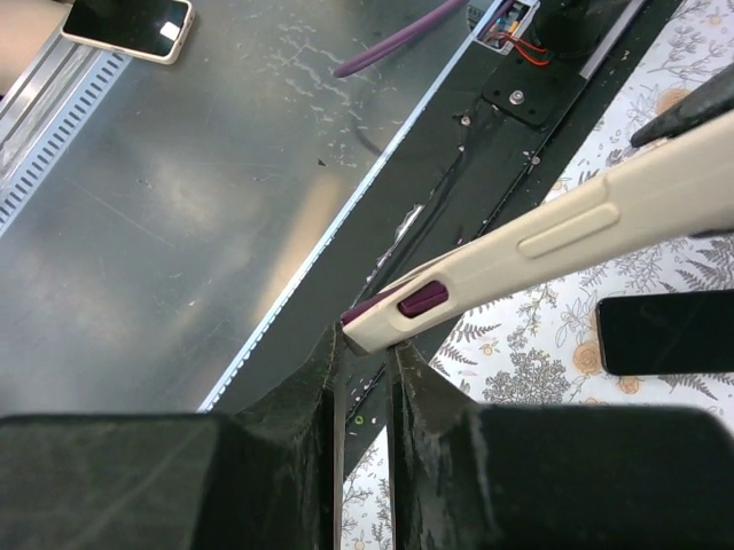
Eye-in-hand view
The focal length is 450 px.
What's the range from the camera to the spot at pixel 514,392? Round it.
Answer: 0.41 metres
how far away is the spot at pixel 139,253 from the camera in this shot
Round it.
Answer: 0.50 metres
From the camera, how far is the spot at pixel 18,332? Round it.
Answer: 0.51 metres
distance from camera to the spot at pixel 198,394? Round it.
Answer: 0.46 metres
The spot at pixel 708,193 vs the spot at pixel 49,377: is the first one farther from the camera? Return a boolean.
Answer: false
